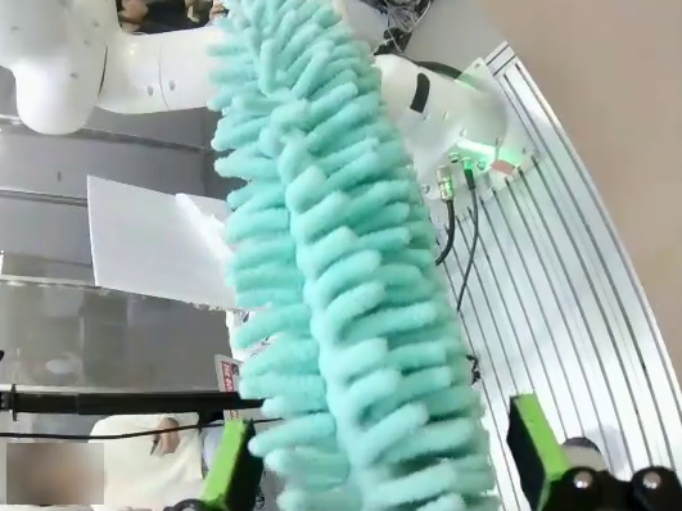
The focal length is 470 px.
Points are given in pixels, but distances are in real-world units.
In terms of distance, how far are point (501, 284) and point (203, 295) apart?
0.465 m

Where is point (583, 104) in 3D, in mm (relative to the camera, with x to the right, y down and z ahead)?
(281, -180, 470)

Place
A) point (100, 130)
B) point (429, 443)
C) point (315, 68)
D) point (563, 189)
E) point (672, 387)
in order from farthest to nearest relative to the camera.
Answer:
point (100, 130) > point (563, 189) > point (672, 387) > point (315, 68) > point (429, 443)

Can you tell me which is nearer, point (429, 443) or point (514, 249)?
point (429, 443)

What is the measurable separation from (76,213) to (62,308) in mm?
734

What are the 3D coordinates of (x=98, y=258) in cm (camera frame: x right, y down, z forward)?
(-36.0, 0.2, 62.1)

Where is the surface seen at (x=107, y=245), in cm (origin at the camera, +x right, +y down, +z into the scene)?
(-37.4, -1.8, 67.6)

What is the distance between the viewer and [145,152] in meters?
3.446

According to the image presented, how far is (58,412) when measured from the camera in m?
0.320

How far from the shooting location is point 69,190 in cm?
301.1

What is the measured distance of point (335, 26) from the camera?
0.204 metres

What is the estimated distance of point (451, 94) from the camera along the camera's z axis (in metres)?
0.671

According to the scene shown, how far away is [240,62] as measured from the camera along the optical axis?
202 millimetres

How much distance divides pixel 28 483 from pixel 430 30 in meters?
2.503

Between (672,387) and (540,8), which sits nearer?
(672,387)

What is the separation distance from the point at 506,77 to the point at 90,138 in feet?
11.264

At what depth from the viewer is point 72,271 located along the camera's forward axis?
2.795m

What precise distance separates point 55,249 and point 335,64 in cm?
329.0

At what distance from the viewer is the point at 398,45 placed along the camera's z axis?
2.240 m

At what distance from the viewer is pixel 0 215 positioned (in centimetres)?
265.4

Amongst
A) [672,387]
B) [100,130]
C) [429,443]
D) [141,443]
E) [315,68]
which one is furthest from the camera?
[100,130]

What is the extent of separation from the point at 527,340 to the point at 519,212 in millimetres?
204

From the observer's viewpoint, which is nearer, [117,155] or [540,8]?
[540,8]
